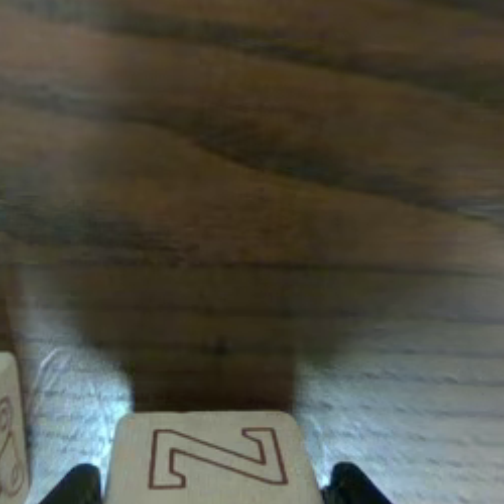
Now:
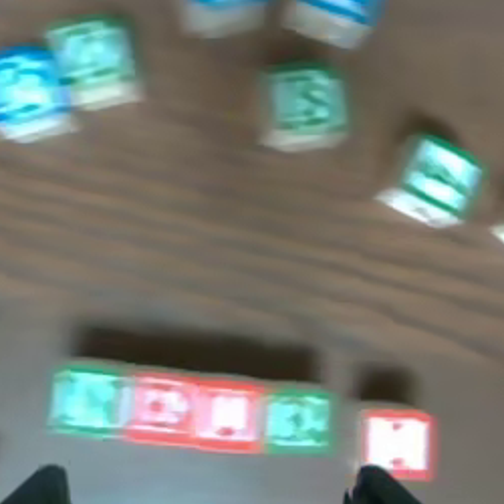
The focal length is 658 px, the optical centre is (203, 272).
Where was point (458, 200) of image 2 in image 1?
out of view
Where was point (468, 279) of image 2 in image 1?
[501, 6]
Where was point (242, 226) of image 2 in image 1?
out of view
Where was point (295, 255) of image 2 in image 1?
out of view
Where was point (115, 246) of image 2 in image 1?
out of view
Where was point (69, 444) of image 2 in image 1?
out of view
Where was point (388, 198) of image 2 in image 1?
out of view
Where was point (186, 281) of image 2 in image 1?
out of view
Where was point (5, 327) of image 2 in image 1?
out of view
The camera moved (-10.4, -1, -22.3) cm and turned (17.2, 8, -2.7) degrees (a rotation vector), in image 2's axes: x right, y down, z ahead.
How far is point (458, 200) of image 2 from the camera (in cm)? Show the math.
Same point in image 1: out of view, so can't triangulate
Depth by eye ≈ 30.5 cm
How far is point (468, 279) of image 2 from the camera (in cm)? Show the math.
Same point in image 1: (501, 6)
Lens distortion: small
With the camera's turn undone = (501, 6) rotated by (-17.2, -8, 2.7) degrees = (387, 235)
Parallax in x = 387 - 468 = -81 px
Pixels from centre = 387 - 203 = 184 px
Depth = (focal length * move right - pixels from centre * move ahead) / parallax = (658 * (-10.4) - 184 * (-22.3)) / (-81) = (-6843.2 - (-4103.2)) / (-81) = -2740 / (-81) = 33.8 cm
